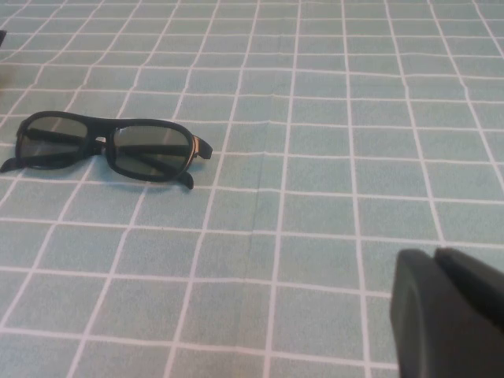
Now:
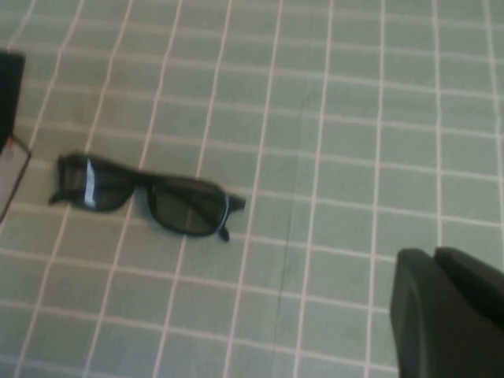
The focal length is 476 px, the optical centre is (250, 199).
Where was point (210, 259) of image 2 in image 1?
[171, 208]
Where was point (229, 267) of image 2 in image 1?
[192, 214]
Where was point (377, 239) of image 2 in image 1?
[360, 181]
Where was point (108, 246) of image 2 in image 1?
[56, 204]
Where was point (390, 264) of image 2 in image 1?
[377, 200]
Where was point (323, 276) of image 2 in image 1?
[300, 216]
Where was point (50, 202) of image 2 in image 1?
[3, 170]
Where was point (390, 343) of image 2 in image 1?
[386, 273]
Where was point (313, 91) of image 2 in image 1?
[284, 80]
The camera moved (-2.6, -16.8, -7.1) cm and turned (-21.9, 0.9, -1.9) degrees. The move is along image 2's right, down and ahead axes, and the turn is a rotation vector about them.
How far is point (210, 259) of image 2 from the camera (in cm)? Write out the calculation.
Same point in image 1: (171, 208)
Lens distortion: small
Corrected for the turn = (171, 208) rotated by (21.9, -0.9, 1.9) degrees = (160, 15)
Parallax in y = 15 - 259 = -244 px
Pixels from centre = 15 - 199 = -184 px
Depth = (focal length · move down - pixels from centre · move ahead) / parallax = (476 · (-16.8) - (-184) · (-7.1)) / (-244) = (-7996.8 - 1306.4) / (-244) = -9303.2 / (-244) = 38.1 cm
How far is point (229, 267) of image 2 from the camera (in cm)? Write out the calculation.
Same point in image 1: (192, 214)
Lens distortion: small
Corrected for the turn = (192, 214) rotated by (21.9, -0.9, 1.9) degrees = (183, 22)
Parallax in y = 22 - 267 = -245 px
Pixels from centre = 22 - 199 = -177 px
Depth = (focal length · move down - pixels from centre · move ahead) / parallax = (476 · (-16.8) - (-177) · (-7.1)) / (-245) = (-7996.8 - 1256.7) / (-245) = -9253.5 / (-245) = 37.8 cm
